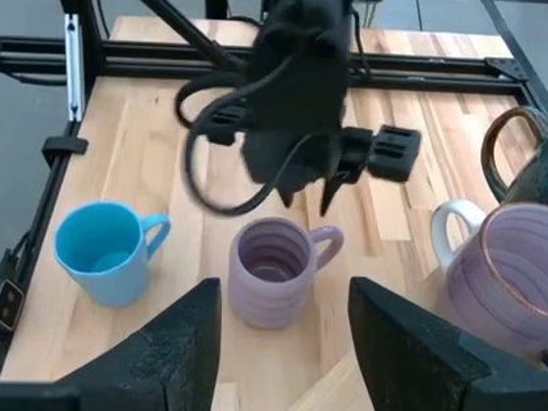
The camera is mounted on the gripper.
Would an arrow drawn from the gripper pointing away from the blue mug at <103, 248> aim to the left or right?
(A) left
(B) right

B

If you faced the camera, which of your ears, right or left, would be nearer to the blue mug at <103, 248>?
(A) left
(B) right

B

